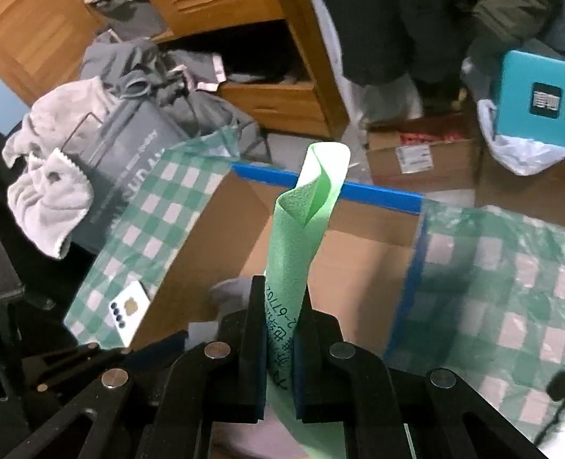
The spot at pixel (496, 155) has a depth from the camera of 42.8 centimeters.
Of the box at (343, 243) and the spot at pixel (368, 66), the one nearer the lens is the box at (343, 243).
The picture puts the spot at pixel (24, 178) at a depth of 52.8 centimeters.
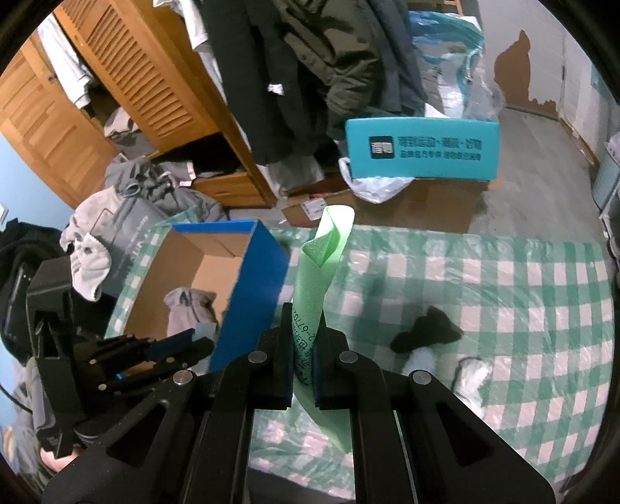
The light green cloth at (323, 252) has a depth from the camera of 9.9 centimeters.
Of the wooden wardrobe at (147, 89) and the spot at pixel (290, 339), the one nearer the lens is the spot at pixel (290, 339).
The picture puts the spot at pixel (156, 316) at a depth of 38.7 centimeters.
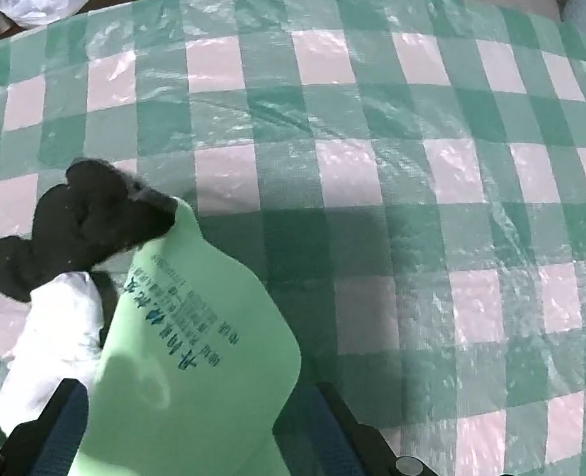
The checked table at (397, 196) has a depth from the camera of 18.8 centimeters.
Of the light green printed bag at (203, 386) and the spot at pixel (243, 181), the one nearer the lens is the light green printed bag at (203, 386).
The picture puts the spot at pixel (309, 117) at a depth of 19.4 centimeters.
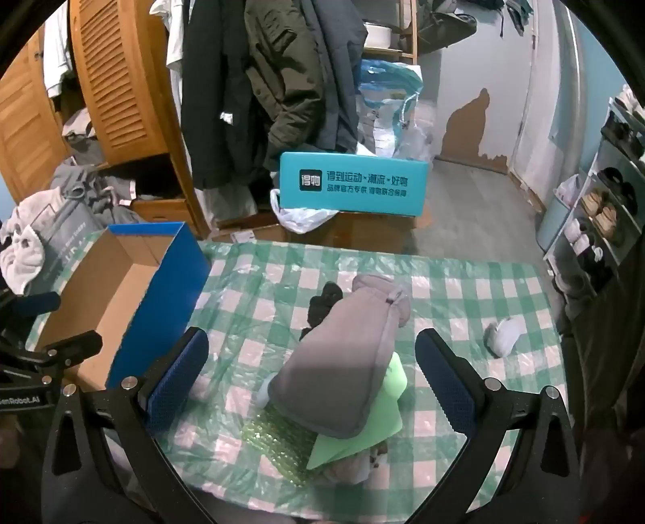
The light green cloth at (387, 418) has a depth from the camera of 22.0 centimeters.
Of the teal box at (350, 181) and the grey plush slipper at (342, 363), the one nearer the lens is the grey plush slipper.
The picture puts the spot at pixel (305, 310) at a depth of 35.8 centimeters.
